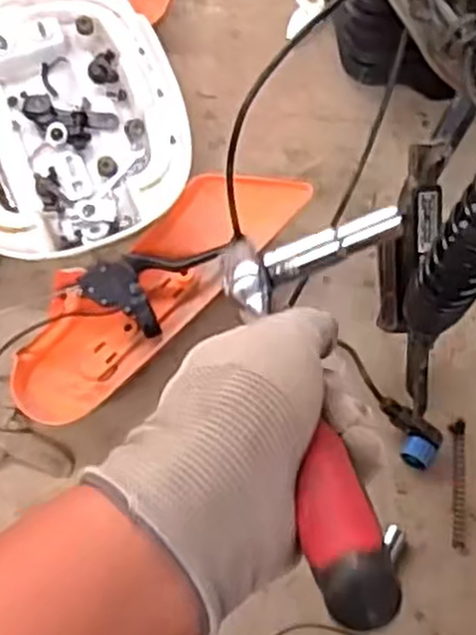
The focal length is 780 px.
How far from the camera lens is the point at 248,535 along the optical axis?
0.252 m

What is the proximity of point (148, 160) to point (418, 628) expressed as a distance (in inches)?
21.49

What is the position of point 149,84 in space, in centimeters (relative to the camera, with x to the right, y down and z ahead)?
(-10.0, -26.4, 89.6)

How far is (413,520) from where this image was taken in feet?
2.359

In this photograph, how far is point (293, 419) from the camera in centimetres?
26.8

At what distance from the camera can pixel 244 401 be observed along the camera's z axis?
0.262 metres

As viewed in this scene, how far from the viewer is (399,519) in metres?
0.721

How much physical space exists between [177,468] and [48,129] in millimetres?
709

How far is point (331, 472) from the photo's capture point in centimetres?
27.1

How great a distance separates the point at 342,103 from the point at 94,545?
764 millimetres

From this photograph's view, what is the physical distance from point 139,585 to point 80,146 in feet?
2.331

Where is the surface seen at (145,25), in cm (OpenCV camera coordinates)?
(-10.7, -33.9, 91.9)

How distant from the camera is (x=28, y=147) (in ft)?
2.871

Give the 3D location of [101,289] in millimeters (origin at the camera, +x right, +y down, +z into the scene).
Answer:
(-134, -27, 777)

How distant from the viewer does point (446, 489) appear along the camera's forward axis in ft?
2.379

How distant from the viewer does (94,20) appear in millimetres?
937

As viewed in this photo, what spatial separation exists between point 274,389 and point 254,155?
66.2 centimetres

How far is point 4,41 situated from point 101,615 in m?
0.831
